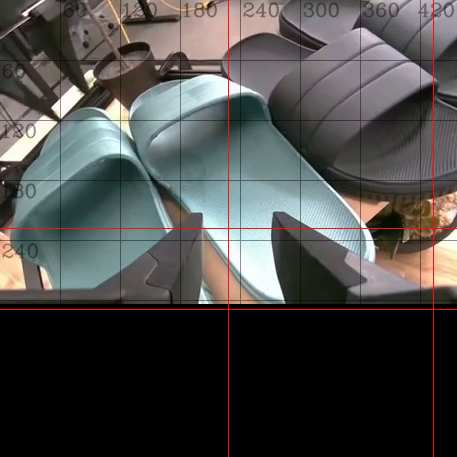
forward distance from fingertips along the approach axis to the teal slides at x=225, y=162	5.0 in
